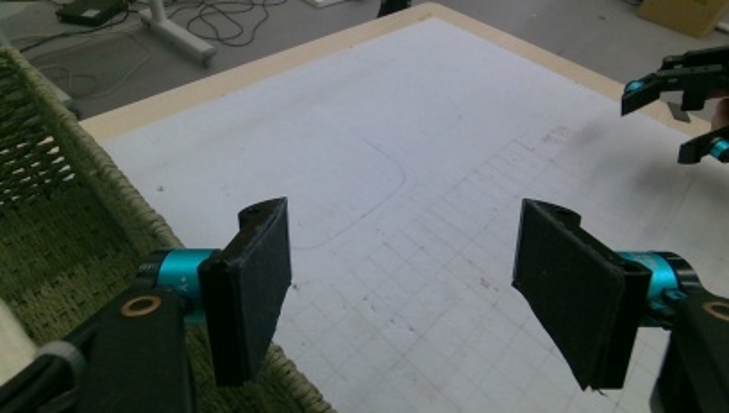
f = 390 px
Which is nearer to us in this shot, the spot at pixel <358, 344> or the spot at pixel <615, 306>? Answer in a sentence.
The closer one is the spot at pixel <615, 306>.
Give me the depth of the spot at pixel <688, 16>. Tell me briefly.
2343 millimetres from the camera.
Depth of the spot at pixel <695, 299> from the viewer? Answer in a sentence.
I'd say 66 millimetres.
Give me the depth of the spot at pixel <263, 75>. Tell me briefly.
Looks like 471 millimetres.
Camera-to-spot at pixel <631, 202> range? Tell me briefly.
Maybe 385 millimetres.
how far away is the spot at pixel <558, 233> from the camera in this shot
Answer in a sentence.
That's 86 millimetres.
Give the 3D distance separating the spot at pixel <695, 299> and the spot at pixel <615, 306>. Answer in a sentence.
That's roughly 13 millimetres.
